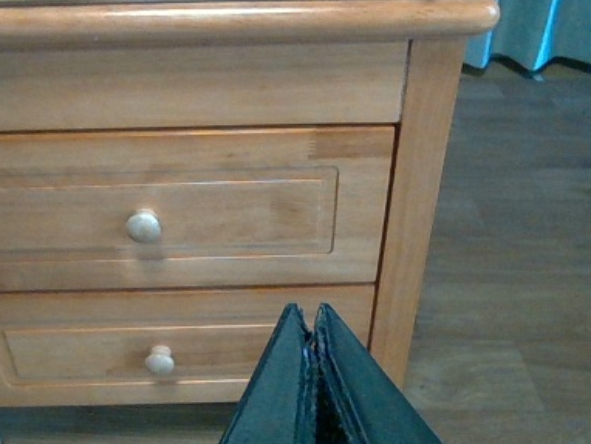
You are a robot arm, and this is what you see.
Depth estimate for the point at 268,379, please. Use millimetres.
Approximately 80 millimetres.

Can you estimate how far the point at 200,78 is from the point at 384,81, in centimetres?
Approximately 12.2 centimetres.

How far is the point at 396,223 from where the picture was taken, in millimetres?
Approximately 482 millimetres.

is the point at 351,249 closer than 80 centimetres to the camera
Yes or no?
Yes.

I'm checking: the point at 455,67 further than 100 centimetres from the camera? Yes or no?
No.

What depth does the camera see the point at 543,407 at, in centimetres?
Approximately 74.3 centimetres.

